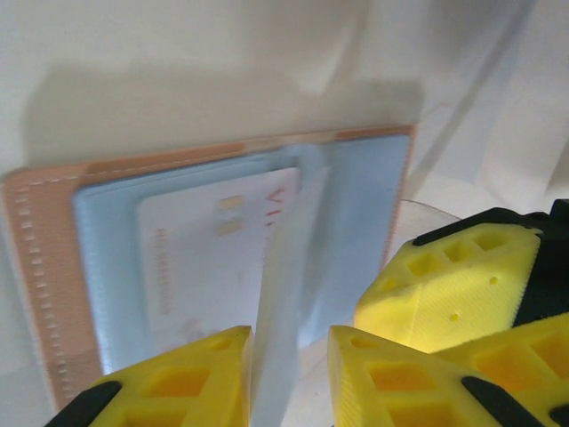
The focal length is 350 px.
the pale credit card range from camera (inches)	4
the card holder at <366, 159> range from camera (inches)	6
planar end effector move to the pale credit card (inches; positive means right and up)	(-1, 1)
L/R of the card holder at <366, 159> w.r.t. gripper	right
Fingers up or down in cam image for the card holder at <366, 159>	up
